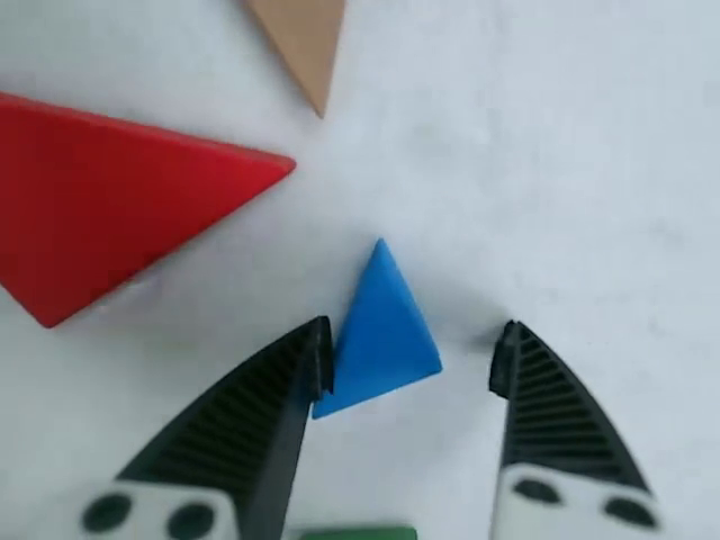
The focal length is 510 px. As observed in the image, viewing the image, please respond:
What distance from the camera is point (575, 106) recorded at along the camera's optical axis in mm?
97

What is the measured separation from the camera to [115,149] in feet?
0.319

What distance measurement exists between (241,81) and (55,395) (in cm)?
9.5

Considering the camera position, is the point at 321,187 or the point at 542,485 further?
the point at 321,187

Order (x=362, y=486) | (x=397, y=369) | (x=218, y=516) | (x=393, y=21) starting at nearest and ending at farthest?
(x=218, y=516) < (x=393, y=21) < (x=397, y=369) < (x=362, y=486)

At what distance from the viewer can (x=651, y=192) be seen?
10.2 centimetres

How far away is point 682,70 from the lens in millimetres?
94

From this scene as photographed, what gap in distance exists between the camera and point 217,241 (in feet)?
0.369

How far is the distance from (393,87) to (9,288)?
0.303ft

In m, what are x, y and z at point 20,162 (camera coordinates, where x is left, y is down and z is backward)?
(0.069, -0.021, -0.100)

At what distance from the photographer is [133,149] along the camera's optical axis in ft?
0.319

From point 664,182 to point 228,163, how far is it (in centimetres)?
8.6

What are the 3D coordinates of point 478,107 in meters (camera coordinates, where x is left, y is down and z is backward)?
(-0.021, -0.032, -0.099)

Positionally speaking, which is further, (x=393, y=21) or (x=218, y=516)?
(x=393, y=21)

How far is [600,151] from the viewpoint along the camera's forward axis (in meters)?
0.100

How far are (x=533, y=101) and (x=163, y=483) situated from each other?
3.64 inches

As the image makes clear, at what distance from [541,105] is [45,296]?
11.1 centimetres

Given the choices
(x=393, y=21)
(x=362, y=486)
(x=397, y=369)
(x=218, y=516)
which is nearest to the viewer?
(x=218, y=516)

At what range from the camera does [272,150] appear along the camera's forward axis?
0.104 meters

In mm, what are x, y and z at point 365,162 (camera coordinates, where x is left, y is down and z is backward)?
(1, -22, -104)

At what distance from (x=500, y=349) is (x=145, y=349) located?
0.084m

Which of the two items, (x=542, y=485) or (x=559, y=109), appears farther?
(x=559, y=109)

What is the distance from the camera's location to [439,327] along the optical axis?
0.383ft
